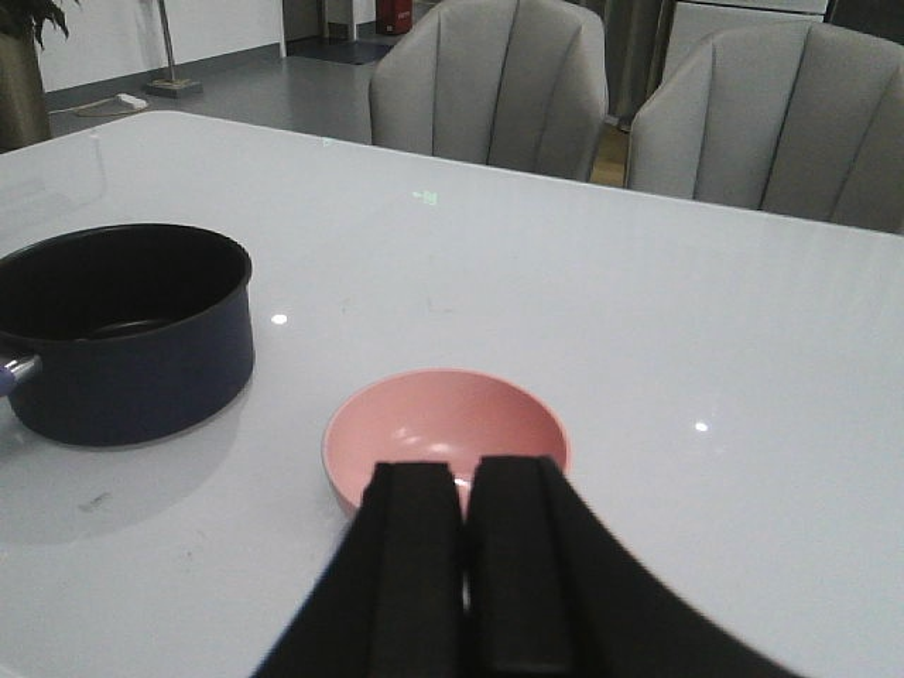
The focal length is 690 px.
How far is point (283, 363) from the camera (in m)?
0.534
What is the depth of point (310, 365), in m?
0.534
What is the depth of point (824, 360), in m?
0.570
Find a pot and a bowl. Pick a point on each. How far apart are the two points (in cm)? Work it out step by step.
Pot: pixel (127, 345), depth ≈ 40.5 cm
Bowl: pixel (456, 417), depth ≈ 44.1 cm
Gap in the image plane ≈ 19.6 cm
Depth gap = 44.1 - 40.5 = 3.6 cm
Straight-line distance = √(gap in the image plane² + depth gap²) = √(19.6² + 3.6²) = 19.9 cm
